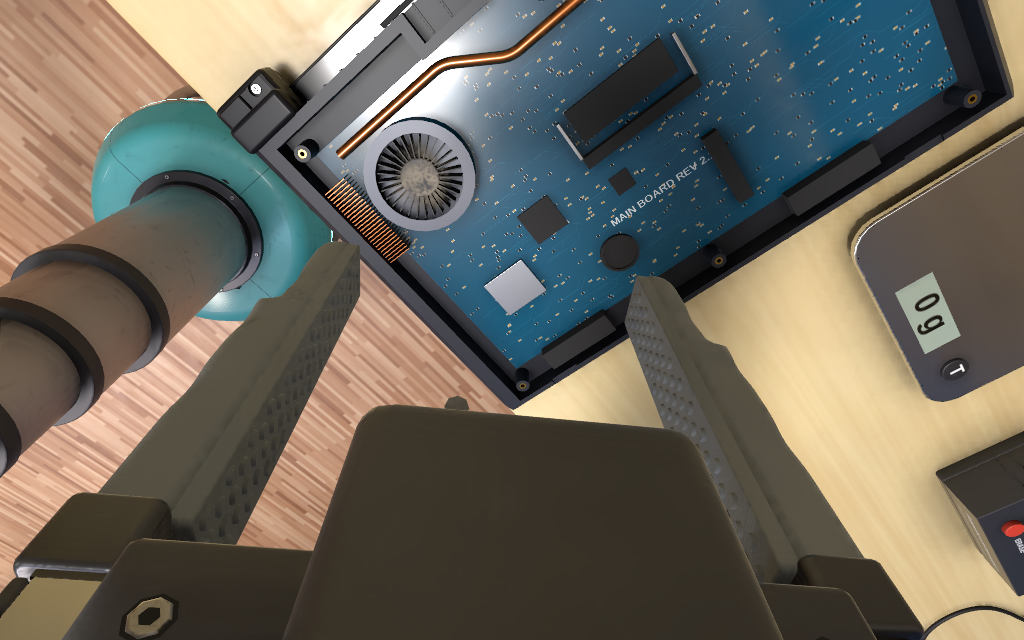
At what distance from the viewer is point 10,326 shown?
498 millimetres

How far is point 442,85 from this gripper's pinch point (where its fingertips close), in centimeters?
17.7

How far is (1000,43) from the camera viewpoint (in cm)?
28.4

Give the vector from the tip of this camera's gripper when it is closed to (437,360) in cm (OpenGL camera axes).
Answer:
(-18.7, -11.5, -127.3)

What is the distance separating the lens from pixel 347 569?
35mm

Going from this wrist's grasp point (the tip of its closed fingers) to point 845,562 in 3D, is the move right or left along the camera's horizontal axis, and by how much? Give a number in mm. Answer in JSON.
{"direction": "right", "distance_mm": 52}

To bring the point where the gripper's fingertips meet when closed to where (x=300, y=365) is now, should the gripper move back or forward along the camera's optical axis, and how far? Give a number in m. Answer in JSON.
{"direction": "back", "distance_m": 0.053}

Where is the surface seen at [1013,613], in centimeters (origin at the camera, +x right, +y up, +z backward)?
(49.9, -29.2, -55.7)

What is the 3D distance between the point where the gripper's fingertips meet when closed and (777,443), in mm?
90

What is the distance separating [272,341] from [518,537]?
0.287ft

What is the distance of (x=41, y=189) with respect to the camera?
3.975 feet

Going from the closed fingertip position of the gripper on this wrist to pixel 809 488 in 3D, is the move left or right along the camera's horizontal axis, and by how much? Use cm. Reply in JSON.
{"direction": "right", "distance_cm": 5.4}

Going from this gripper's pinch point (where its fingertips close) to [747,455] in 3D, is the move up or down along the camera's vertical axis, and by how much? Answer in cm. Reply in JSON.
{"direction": "down", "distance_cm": 3.4}

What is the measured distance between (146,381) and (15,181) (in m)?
0.537

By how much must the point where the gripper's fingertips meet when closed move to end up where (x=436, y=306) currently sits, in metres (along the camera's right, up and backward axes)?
(-0.044, -0.002, -0.190)

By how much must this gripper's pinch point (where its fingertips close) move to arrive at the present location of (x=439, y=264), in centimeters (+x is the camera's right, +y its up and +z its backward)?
(-4.1, 2.4, -18.1)

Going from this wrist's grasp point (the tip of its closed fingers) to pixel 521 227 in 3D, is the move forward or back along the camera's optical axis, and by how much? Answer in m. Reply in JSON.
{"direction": "forward", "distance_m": 0.170}

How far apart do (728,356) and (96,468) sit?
1.972 m

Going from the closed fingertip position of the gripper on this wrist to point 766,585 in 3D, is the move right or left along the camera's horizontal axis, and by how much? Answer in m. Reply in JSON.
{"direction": "right", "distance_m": 0.034}

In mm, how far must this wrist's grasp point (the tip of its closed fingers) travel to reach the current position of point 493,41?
180
